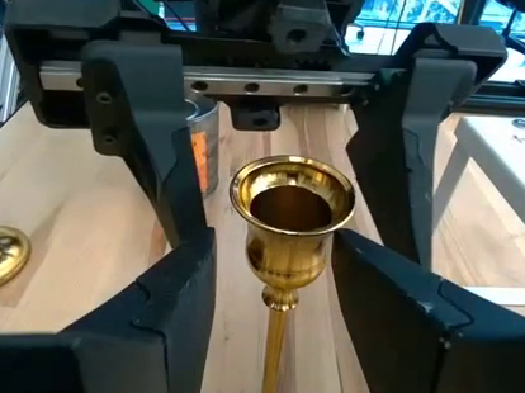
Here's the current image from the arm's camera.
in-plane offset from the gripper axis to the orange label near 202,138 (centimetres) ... left by 5; down by 4
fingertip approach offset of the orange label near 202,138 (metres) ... 0.24
